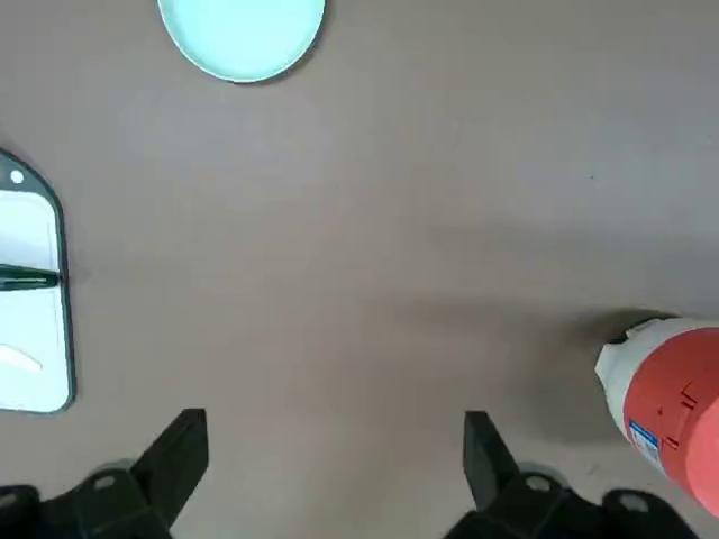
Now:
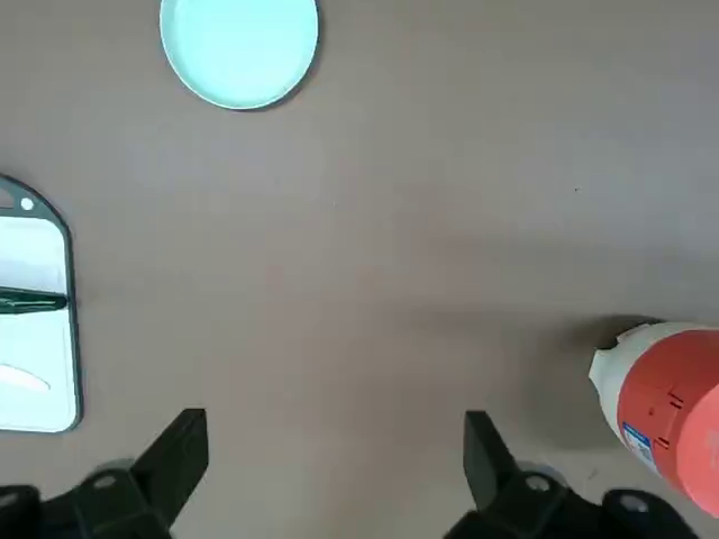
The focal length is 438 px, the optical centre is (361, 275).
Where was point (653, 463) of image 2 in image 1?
[660, 463]
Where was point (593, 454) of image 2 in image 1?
[596, 450]
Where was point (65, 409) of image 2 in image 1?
[58, 390]
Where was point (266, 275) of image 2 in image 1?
[265, 258]
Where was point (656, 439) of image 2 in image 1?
[665, 439]
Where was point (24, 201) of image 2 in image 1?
[14, 174]
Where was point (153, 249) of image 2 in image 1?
[148, 228]
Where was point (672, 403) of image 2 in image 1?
[684, 403]
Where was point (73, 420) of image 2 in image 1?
[66, 400]
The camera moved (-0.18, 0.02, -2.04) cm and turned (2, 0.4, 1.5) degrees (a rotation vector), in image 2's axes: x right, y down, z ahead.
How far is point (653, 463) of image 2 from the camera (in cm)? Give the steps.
Match in image 1: (660, 463)
Lens distortion: small
Corrected for the turn = (660, 463) rotated by (-2, -0.4, -1.5) degrees = (665, 472)
Disparity in x = 665 - 653 = 12 px
Pixels from centre = 665 - 361 = 304 px
Depth = (focal length · move right - pixels from centre · move ahead) / disparity = (438 · (-0.18) - 304 · (-2.04)) / 12 = (-78.84 - (-620.16)) / 12 = 541.32 / 12 = 45.1 cm
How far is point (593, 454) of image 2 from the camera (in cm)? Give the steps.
Match in image 1: (596, 450)
Lens distortion: small
Corrected for the turn = (596, 450) rotated by (-2, -0.4, -1.5) degrees = (600, 461)
Disparity in x = 600 - 593 = 7 px, too small to triangulate
Depth ≈ 60.0 cm
